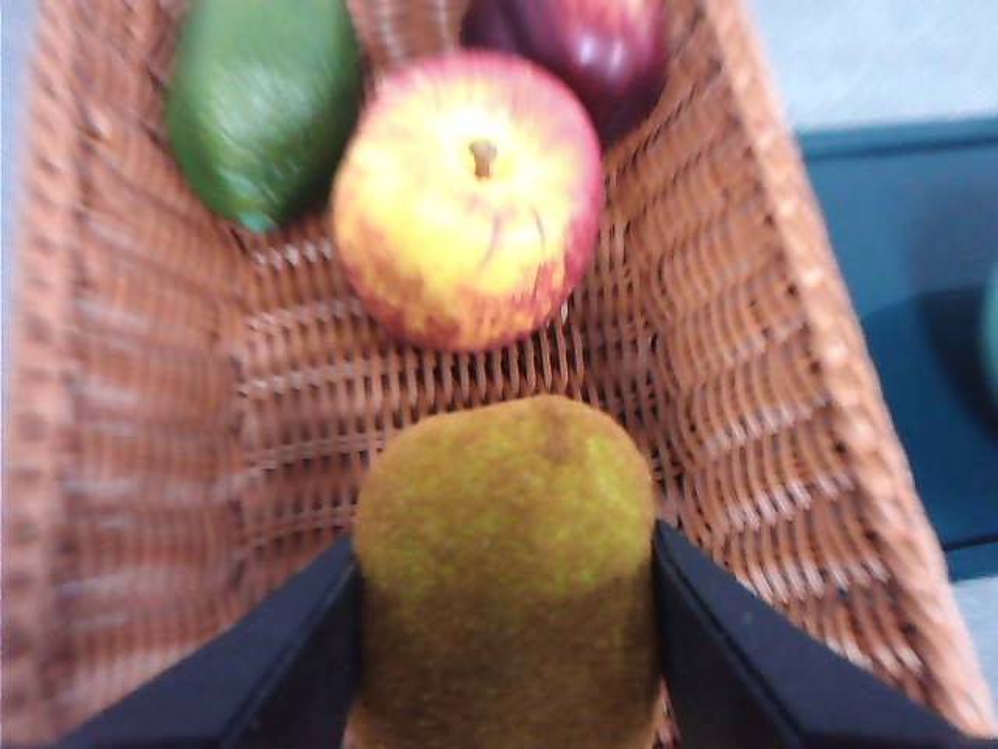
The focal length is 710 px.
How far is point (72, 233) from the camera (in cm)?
17.2
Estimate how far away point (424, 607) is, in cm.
10.0
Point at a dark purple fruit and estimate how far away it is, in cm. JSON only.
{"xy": [585, 47], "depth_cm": 19.1}
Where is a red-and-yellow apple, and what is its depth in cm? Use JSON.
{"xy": [470, 194], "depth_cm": 16.3}
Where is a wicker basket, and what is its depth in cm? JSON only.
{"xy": [142, 470], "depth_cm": 17.3}
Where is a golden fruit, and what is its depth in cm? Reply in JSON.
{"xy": [507, 564], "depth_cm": 9.9}
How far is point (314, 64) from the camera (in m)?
0.194
